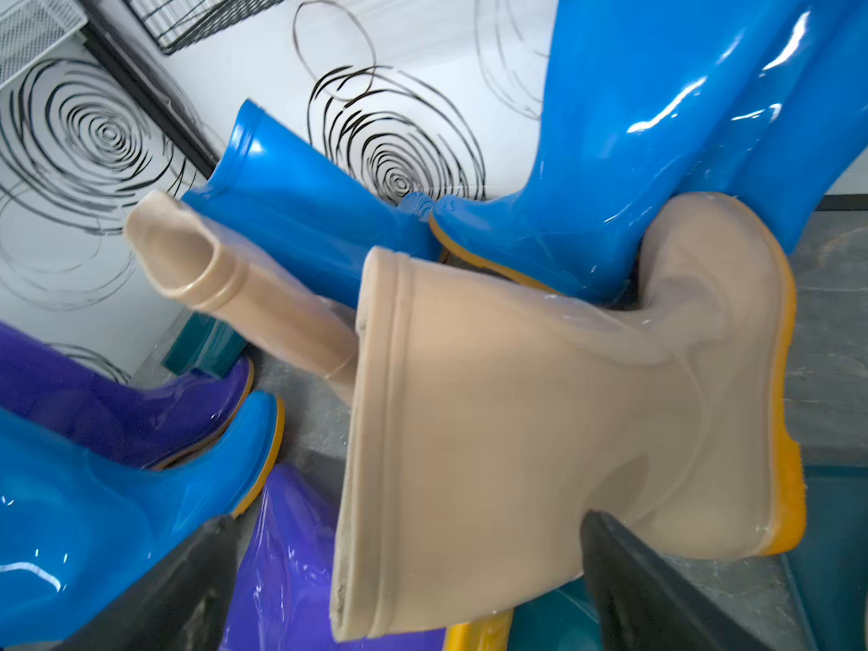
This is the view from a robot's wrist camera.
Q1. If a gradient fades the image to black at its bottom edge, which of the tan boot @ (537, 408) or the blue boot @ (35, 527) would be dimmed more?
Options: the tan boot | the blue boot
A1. the blue boot

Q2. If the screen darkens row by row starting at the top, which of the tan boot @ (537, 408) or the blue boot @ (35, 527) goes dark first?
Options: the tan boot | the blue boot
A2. the tan boot

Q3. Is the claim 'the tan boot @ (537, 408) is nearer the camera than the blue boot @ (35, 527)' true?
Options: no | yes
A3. yes

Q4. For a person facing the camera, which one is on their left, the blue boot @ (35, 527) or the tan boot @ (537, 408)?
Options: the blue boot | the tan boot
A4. the tan boot

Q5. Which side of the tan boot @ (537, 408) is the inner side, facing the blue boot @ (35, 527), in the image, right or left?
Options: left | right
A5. left

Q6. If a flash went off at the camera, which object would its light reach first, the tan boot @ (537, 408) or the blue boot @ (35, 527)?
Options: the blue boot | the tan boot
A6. the tan boot

